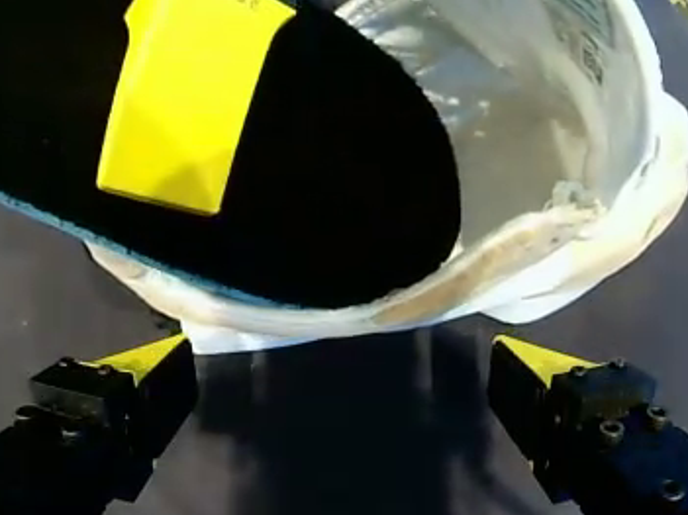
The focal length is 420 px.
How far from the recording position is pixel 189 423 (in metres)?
0.18

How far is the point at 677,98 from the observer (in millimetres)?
227

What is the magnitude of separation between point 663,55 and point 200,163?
369mm

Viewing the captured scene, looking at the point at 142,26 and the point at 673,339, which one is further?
the point at 673,339

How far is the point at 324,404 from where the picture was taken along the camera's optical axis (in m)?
0.18

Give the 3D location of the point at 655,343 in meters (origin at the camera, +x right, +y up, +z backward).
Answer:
(0.179, -0.060, -0.189)

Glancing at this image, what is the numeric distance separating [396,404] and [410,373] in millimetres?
16

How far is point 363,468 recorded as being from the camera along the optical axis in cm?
17.7

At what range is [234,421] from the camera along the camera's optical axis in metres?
0.18

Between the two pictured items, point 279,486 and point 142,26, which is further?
point 279,486

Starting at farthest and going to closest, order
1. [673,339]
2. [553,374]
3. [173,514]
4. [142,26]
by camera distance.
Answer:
[673,339] → [173,514] → [553,374] → [142,26]

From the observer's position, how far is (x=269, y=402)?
18.3 cm

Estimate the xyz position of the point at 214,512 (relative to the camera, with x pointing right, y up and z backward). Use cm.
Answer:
(-6.2, -12.8, -17.0)

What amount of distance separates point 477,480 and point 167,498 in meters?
0.15

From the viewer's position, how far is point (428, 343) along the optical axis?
0.626 ft

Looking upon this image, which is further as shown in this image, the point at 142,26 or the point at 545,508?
the point at 545,508

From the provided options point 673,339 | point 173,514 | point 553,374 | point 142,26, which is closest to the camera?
point 142,26

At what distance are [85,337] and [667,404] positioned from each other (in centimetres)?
32.8

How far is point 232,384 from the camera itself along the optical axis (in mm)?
185

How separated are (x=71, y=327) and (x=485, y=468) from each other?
221mm

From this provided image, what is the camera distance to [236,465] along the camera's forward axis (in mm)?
176

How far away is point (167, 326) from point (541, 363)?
16.6cm

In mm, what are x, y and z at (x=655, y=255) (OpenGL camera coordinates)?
(188, -8, -201)
